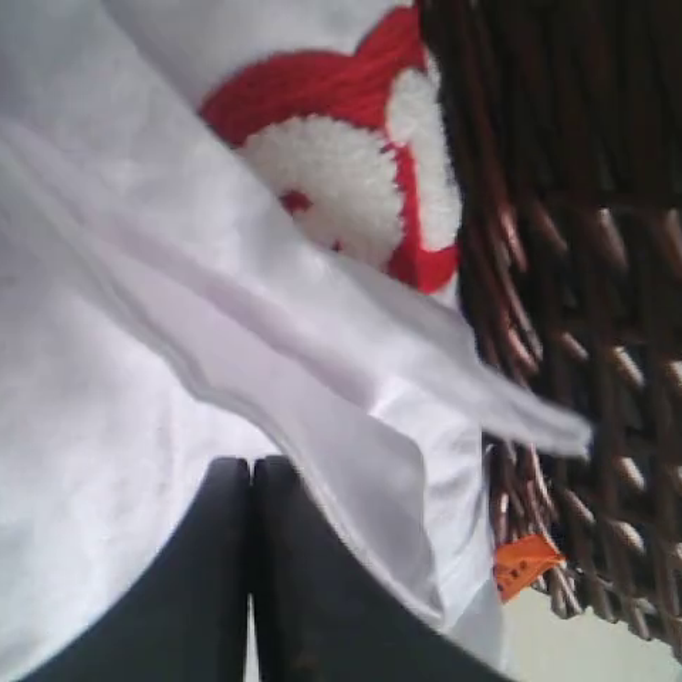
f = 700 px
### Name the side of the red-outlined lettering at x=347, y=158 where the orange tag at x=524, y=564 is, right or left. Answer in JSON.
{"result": "right"}

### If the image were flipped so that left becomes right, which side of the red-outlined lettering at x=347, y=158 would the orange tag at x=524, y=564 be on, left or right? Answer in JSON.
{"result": "left"}

